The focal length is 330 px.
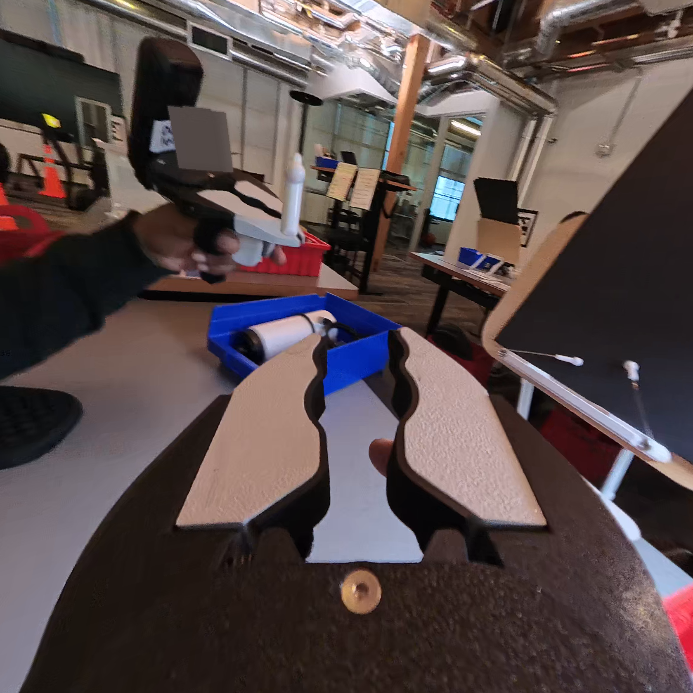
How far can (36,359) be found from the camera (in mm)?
350

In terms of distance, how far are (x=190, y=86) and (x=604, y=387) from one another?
500 mm

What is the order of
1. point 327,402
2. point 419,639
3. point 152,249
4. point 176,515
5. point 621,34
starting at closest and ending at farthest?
point 419,639 → point 176,515 → point 152,249 → point 327,402 → point 621,34

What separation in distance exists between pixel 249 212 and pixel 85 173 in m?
5.86

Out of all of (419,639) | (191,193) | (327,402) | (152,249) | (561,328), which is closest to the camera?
(419,639)

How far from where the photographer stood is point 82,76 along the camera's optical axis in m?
4.62

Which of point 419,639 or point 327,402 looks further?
point 327,402

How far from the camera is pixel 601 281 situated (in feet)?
1.34

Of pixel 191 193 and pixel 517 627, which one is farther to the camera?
pixel 191 193

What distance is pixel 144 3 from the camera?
4737mm

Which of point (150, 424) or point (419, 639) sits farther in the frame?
point (150, 424)

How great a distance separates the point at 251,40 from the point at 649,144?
655.6 centimetres

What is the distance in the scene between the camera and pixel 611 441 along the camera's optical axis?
5.113 feet

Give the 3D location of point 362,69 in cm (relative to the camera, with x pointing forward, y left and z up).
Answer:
(504.5, -26.0, 404.9)

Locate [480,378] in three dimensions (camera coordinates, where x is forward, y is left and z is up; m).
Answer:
(2.102, -0.872, -0.214)

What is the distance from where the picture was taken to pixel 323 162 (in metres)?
3.83

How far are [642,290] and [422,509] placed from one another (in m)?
0.46

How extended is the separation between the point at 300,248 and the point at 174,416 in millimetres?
677

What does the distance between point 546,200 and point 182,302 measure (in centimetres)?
522.9

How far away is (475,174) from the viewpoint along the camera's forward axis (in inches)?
190.57

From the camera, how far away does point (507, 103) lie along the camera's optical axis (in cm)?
453.6

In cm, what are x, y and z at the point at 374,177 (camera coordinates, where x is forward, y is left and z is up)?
(280.2, -24.1, 139.2)

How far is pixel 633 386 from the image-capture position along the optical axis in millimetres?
341
